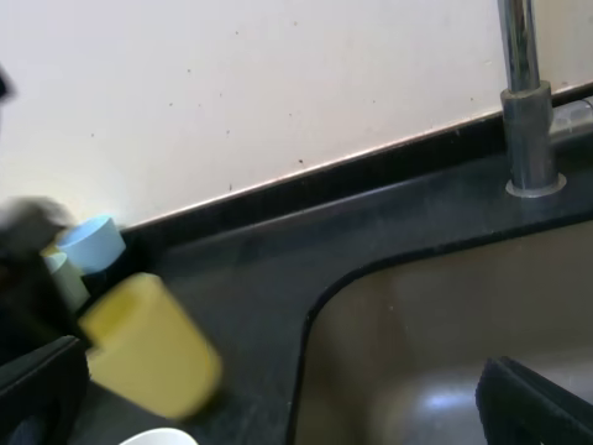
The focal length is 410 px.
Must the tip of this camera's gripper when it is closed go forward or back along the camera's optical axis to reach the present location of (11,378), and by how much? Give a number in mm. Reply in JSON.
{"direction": "back", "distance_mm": 24}

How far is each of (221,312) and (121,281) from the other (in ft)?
0.629

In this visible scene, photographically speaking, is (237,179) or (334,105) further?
(237,179)

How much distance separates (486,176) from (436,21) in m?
0.164

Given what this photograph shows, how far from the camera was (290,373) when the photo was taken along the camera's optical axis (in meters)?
0.295

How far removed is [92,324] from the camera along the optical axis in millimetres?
275

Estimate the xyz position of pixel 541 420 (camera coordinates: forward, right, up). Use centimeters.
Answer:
(7.8, 4.7, -3.8)

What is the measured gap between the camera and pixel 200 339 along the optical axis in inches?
11.26

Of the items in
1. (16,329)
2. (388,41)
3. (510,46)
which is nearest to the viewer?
(16,329)

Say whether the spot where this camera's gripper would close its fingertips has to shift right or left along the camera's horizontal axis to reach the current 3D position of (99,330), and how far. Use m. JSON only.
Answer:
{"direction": "left", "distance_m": 0.133}

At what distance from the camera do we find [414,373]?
387mm

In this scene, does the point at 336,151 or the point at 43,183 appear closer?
the point at 336,151

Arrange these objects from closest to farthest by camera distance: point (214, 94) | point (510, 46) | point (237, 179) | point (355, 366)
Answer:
point (510, 46) → point (355, 366) → point (214, 94) → point (237, 179)

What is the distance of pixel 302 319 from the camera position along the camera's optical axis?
340mm

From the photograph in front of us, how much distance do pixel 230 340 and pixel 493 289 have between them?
234mm

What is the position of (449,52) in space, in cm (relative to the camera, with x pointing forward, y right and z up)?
(42.3, 15.7, 17.5)

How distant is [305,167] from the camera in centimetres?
49.8

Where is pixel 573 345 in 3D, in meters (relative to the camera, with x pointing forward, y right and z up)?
(0.356, 0.241, -0.107)

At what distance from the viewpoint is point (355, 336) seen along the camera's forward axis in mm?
368

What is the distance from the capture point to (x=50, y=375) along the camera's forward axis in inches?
3.17

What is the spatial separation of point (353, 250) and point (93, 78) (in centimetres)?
37.2

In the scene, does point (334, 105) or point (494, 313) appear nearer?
point (494, 313)

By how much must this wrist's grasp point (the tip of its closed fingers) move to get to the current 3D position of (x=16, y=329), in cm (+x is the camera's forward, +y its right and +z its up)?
(11.5, -14.9, -2.3)

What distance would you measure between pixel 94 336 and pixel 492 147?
0.421 metres

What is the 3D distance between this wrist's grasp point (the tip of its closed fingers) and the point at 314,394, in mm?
222

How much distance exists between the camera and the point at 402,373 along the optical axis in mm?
386

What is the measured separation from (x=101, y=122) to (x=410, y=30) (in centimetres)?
38.0
